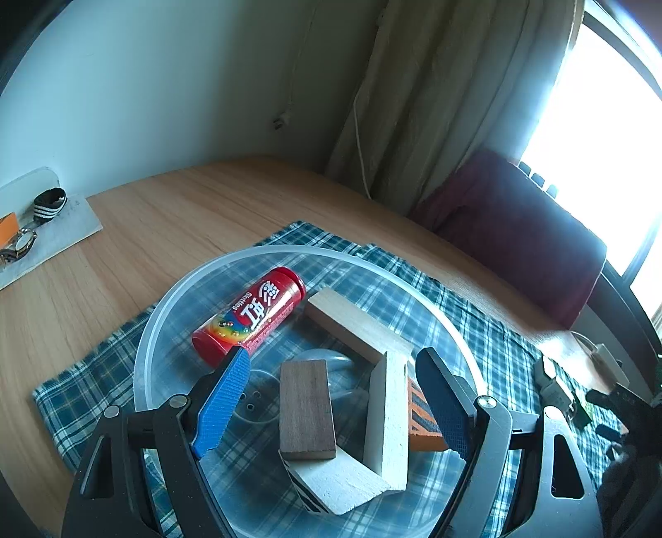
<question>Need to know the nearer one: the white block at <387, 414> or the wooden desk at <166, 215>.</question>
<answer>Closer: the white block</answer>
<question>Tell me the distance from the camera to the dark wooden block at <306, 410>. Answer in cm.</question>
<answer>It's about 11.8 centimeters away.</answer>
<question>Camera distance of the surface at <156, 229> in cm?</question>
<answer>It's 22.6 centimeters away.</answer>
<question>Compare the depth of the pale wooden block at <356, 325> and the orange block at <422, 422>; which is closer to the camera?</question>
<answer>The orange block is closest.</answer>
